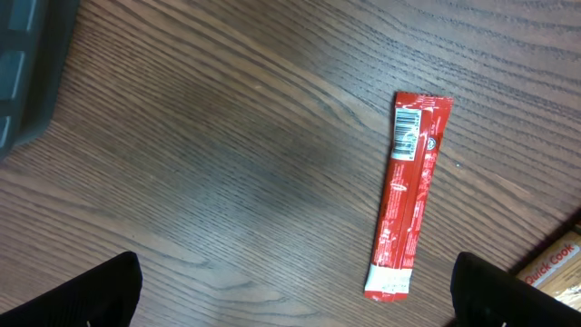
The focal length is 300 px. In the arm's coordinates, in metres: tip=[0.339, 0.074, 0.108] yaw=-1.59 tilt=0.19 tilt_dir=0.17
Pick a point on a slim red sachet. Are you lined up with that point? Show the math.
Slim red sachet: at (422, 110)
Going straight down, the gripper lands at: (297, 167)
Gap right in the image ≈ 0.080 m
Gap up in the image ≈ 0.042 m
Image right, in the arm's axes = (cos(yaw), sin(yaw)) = (cos(-1.59), sin(-1.59)) = (-0.019, -1.000)
Image up, in the arm's axes = (-sin(yaw), cos(yaw)) = (1.000, -0.019)
Move = gap right * image right + gap up * image up = 0.080 * (-0.019, -1.000) + 0.042 * (1.000, -0.019) = (0.040, -0.081) m
New position = tip + move = (0.339, 0.074) + (0.040, -0.081) = (0.379, -0.007) m
Length of the move = sqrt(0.040^2 + (-0.081)^2) = 0.090 m
Lined up (within 0.02 m)? 0.090 >= 0.02, so no
